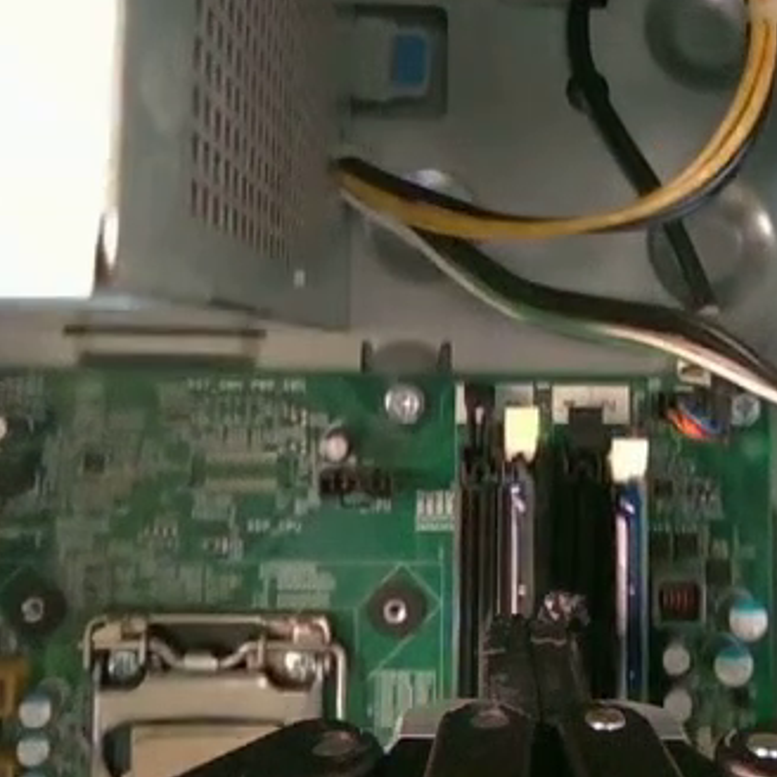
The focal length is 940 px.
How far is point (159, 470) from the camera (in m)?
0.198
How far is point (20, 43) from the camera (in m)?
0.060
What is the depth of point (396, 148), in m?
0.215
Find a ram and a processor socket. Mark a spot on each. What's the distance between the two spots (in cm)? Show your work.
Ram: pixel (633, 562), depth ≈ 17.8 cm
Processor socket: pixel (216, 702), depth ≈ 19.0 cm
Difference across the image ≈ 8.9 cm
Depth difference = 19.0 − 17.8 = 1.2 cm
Distance = √(difference across the image² + depth difference²) = √(8.9² + 1.2²) = 9.0 cm
